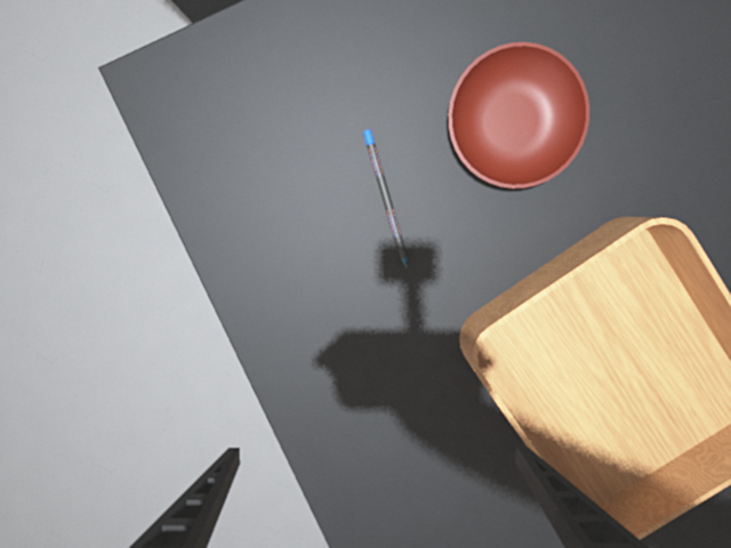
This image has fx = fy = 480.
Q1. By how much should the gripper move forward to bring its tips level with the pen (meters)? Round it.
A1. 0.30

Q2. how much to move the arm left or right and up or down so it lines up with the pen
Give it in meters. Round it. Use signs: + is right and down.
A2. (+0.02, -0.09)

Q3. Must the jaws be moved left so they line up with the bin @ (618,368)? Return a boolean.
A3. false

